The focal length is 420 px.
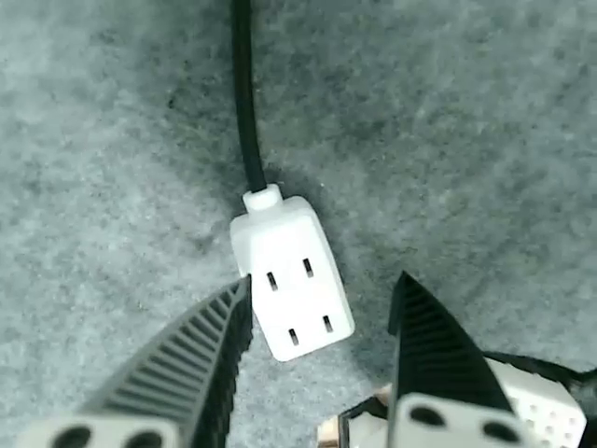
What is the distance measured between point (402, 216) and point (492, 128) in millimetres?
40

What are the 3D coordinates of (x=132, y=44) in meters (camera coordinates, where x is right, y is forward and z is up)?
(-0.044, 0.121, 0.050)

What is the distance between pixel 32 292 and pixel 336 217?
113mm

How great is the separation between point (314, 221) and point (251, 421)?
109 mm

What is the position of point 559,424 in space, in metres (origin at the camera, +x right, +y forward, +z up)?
(0.109, 0.171, -0.082)

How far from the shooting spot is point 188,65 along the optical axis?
0.126 m

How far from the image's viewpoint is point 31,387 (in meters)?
0.176

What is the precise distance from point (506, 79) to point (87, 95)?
0.416 ft

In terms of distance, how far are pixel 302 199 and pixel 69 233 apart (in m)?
0.080

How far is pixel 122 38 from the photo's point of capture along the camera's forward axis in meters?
0.120

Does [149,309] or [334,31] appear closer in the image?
[334,31]

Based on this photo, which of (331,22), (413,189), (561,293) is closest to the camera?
(331,22)

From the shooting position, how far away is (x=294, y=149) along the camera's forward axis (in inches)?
5.37

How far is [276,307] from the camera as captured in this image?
14.8cm

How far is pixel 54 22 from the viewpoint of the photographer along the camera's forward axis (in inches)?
4.60

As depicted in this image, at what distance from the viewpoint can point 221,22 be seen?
12.1 cm

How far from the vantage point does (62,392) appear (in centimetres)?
17.9

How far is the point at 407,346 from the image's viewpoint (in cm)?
9.4

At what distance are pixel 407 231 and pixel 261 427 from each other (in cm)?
11.5

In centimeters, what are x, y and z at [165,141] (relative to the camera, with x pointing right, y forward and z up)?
(-3.9, 13.5, 2.5)

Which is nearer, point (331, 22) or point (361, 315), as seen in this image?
point (331, 22)

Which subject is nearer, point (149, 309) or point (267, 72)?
point (267, 72)

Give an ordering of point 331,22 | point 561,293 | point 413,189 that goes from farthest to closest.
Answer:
point 561,293, point 413,189, point 331,22
